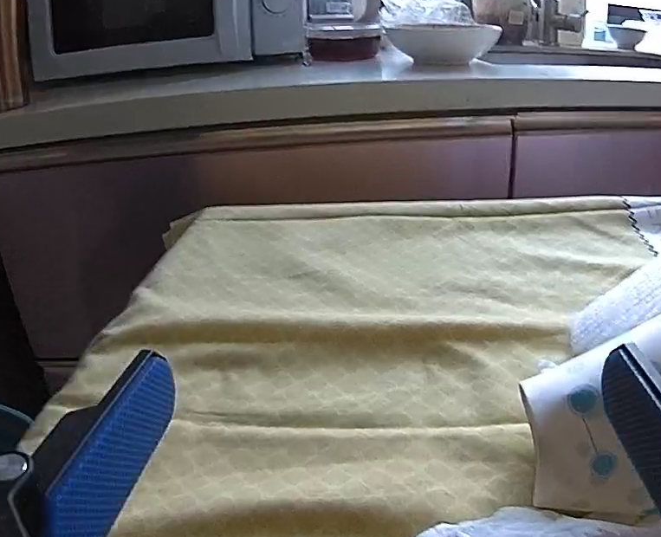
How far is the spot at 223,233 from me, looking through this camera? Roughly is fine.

It's roughly 17 in from the lens.

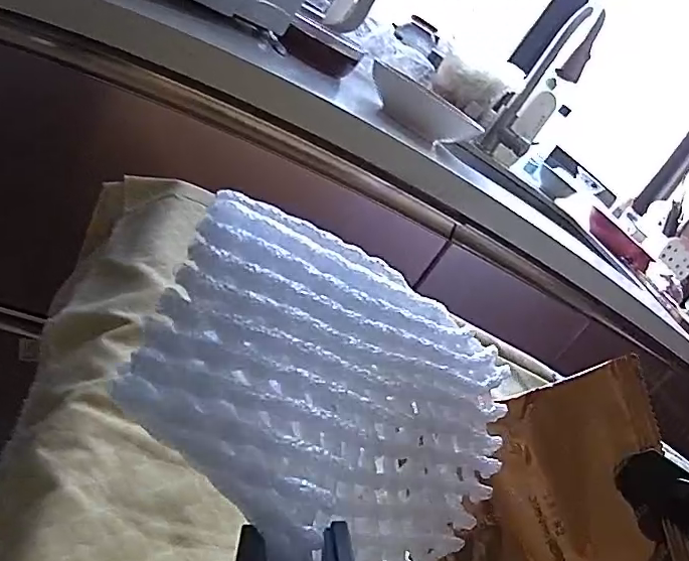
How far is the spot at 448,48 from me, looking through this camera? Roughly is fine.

It's roughly 47 in from the lens.

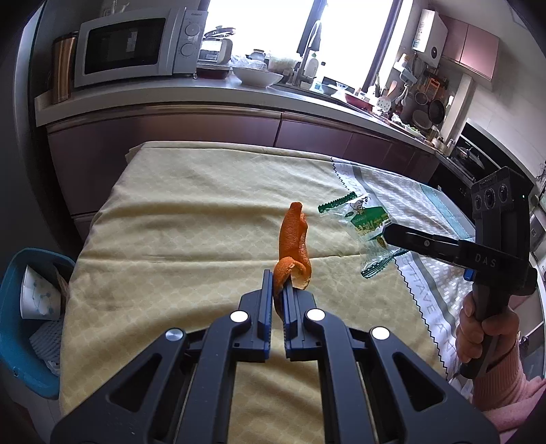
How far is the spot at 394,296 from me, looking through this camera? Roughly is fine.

It's roughly 8 in from the lens.

